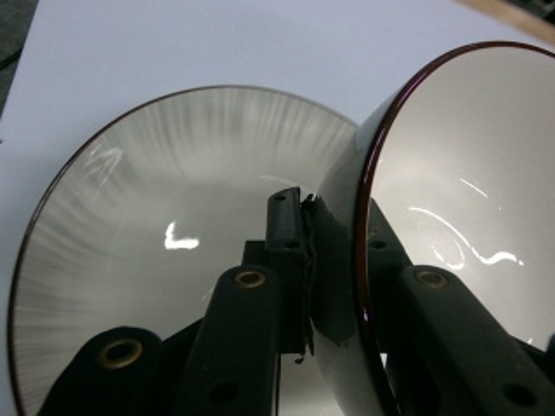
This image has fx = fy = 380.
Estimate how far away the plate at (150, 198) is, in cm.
14.3
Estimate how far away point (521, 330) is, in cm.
16.3
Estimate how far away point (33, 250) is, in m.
0.121
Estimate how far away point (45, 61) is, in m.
0.168
